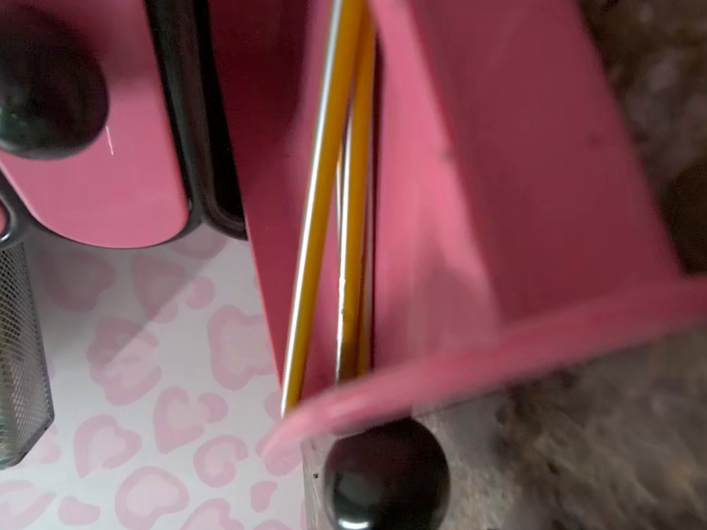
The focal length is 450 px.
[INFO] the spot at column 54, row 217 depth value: 17 cm.
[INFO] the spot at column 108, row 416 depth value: 50 cm.
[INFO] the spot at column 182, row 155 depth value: 16 cm.
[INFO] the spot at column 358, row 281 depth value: 13 cm.
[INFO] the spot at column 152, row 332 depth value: 51 cm.
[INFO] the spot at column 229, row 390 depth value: 53 cm.
